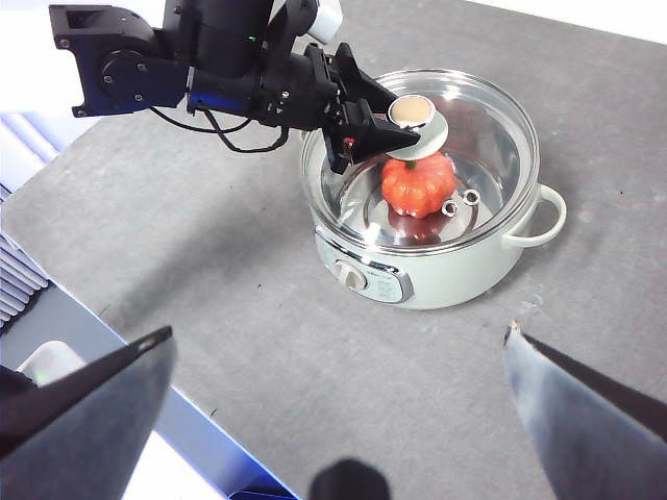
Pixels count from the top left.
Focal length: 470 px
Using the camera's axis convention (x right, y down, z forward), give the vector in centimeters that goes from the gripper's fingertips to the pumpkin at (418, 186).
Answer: [8.3, -9.2, 37.2]
